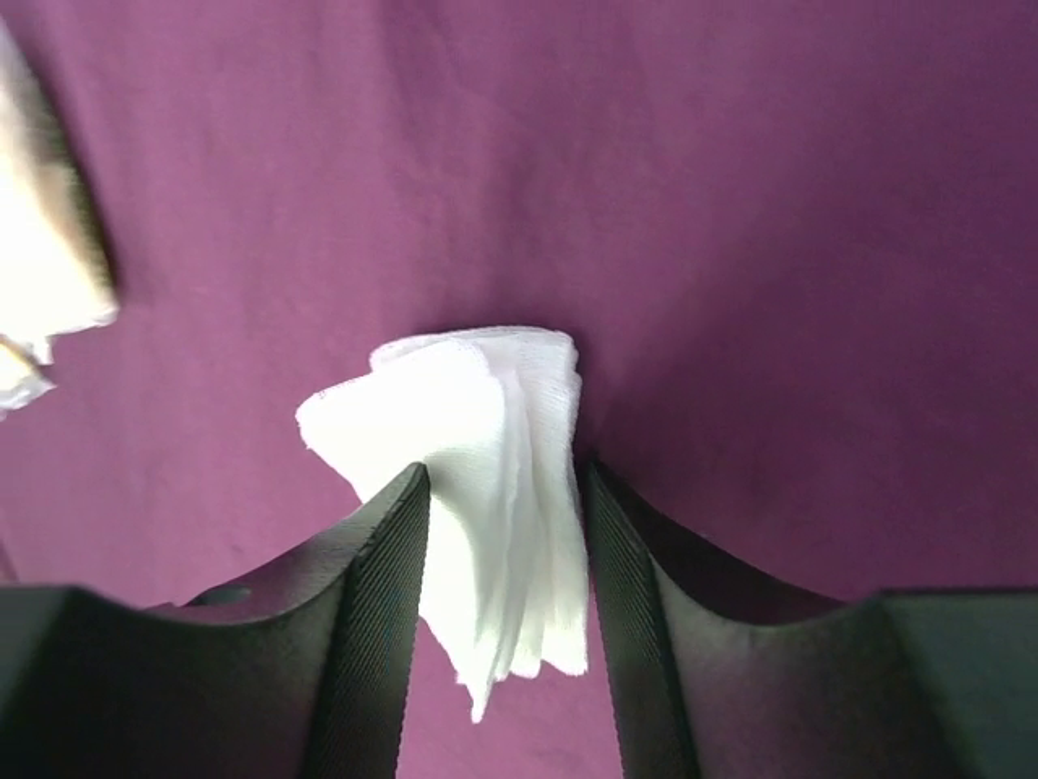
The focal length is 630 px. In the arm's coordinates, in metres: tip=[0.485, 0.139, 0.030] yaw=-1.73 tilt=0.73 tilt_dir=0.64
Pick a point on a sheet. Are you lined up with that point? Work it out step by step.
Sheet: at (766, 203)
Spot straight below the gripper: (507, 472)
Error right in the image ~ 0.049 m
Error up in the image ~ 0.063 m
Image right, in the arm's axes = (cos(yaw), sin(yaw)) = (cos(-1.73), sin(-1.73)) = (-0.159, -0.987)
Image up, in the arm's axes = (-sin(yaw), cos(yaw)) = (0.987, -0.159)
Move = error right * image right + error up * image up = 0.049 * (-0.159, -0.987) + 0.063 * (0.987, -0.159) = (0.054, -0.058) m
New position = tip + move = (0.485, 0.139) + (0.054, -0.058) = (0.539, 0.081) m
Distance to move = sqrt(0.054**2 + (-0.058)**2) = 0.079 m
Lined up (within 0.02 m)? 0.079 >= 0.02, so no
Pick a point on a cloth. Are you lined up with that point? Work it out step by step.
Cloth: at (477, 404)
Spot straight below the gripper: (507, 472)
Error right in the image ~ -0.001 m
Error up in the image ~ 0.020 m
Image right, in the arm's axes = (cos(yaw), sin(yaw)) = (cos(-1.73), sin(-1.73)) = (-0.159, -0.987)
Image up, in the arm's axes = (-sin(yaw), cos(yaw)) = (0.987, -0.159)
Move = error right * image right + error up * image up = -0.001 * (-0.159, -0.987) + 0.020 * (0.987, -0.159) = (0.020, -0.002) m
New position = tip + move = (0.485, 0.139) + (0.020, -0.002) = (0.505, 0.137) m
Distance to move = sqrt(0.020**2 + (-0.002)**2) = 0.02010 m
Lined up (within 0.02 m)? 0.02010 >= 0.02, so no
